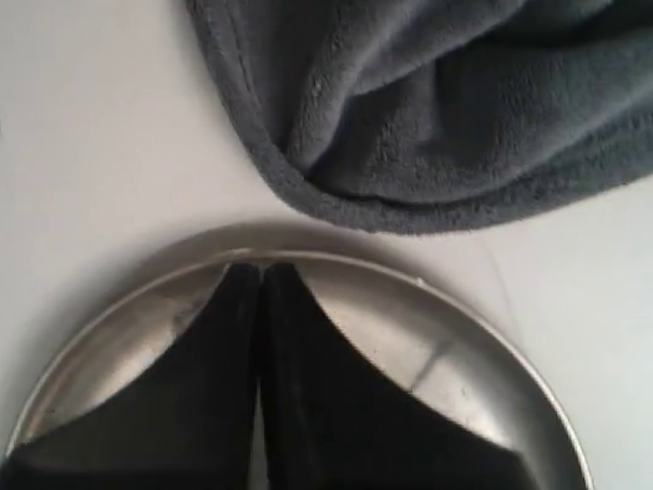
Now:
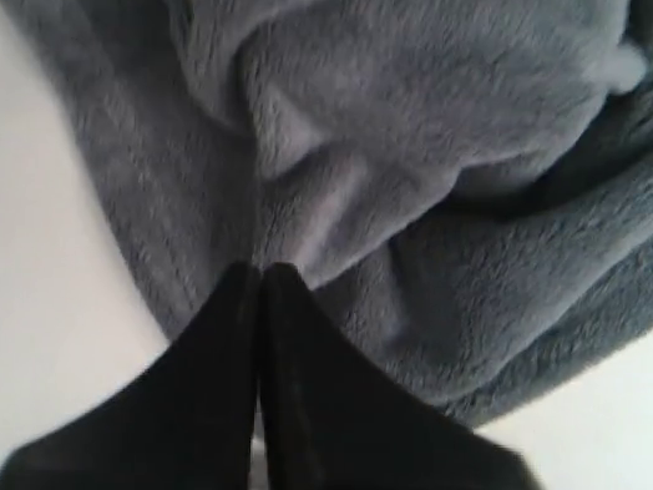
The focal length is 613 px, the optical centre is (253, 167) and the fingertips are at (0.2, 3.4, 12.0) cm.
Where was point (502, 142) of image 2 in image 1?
out of view
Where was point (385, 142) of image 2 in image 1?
out of view
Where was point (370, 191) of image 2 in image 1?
[444, 1]
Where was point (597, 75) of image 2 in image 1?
out of view
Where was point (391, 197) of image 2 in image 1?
[463, 10]
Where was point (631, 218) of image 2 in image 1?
out of view
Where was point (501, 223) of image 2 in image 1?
[551, 49]
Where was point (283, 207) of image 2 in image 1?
[362, 3]
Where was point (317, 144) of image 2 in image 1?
out of view
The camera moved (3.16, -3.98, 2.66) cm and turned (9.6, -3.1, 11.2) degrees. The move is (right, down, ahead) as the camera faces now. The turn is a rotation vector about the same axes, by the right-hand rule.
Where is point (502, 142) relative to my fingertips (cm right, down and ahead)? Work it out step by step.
In image 1: out of view, so can't triangulate
Depth ≈ 15.6 cm
Right of the camera = (x - centre x) · depth / focal length = (502 - 253) · 15.6 / 613 = 6.3 cm
Down from the camera = (y - centre y) · depth / focal length = (142 - 167) · 15.6 / 613 = -0.6 cm
Offset = (right, down, depth) - fingertips = (6.3, -0.6, 15.6) - (0.2, 3.4, 12.0) = (6.1, -4.0, 3.6) cm
Is that point where the fingertips would close? no
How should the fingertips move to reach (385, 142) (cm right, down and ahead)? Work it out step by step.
In image 1: out of view, so can't triangulate
Depth ≈ 16.3 cm
Right of the camera = (x - centre x) · depth / focal length = (385 - 253) · 16.3 / 613 = 3.5 cm
Down from the camera = (y - centre y) · depth / focal length = (142 - 167) · 16.3 / 613 = -0.7 cm
Offset = (right, down, depth) - fingertips = (3.5, -0.7, 16.3) - (0.2, 3.4, 12.0) = (3.3, -4.1, 4.3) cm
Is that point where the fingertips would close? no
